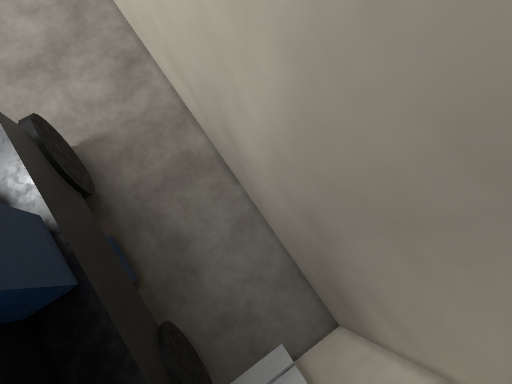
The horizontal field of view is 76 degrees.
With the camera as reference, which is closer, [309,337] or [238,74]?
[238,74]

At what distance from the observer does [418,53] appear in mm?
427

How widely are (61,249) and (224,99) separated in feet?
2.858

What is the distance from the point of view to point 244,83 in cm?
105.1

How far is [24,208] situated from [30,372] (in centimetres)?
59.7

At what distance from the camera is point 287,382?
1.356m

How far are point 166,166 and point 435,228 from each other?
1858mm

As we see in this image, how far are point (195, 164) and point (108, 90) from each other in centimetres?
82.6

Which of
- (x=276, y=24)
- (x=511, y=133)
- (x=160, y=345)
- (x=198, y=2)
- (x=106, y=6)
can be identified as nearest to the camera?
(x=511, y=133)

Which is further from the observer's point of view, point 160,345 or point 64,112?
point 64,112

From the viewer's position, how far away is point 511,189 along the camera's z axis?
42.2cm

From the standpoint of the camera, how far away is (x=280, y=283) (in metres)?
2.059

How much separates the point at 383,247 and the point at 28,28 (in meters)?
2.843

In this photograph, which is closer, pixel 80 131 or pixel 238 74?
pixel 238 74

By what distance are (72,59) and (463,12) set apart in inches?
103.57

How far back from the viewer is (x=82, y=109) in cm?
226.2

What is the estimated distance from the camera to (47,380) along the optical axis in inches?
43.84

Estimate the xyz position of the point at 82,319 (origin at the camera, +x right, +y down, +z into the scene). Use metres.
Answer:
(-0.640, 0.470, 1.211)

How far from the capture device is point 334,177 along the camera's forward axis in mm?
865

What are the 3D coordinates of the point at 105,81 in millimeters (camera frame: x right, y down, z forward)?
(-1064, -781, 2323)

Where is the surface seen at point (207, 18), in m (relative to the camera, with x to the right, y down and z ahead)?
(-0.149, -0.532, 1.008)

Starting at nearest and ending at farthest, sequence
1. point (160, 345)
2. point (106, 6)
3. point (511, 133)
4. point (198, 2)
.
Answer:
point (511, 133) < point (198, 2) < point (160, 345) < point (106, 6)

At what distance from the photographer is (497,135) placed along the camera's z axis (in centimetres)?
39.7
